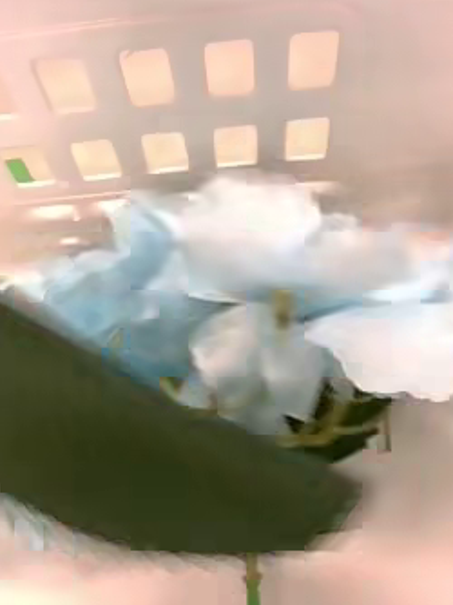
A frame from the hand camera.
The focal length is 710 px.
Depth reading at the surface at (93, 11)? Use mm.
196 mm

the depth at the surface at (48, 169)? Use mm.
264 mm

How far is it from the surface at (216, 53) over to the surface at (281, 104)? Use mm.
33 mm

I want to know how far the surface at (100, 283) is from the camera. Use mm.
229 mm

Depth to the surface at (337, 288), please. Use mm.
191 mm

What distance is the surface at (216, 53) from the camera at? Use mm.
214 mm

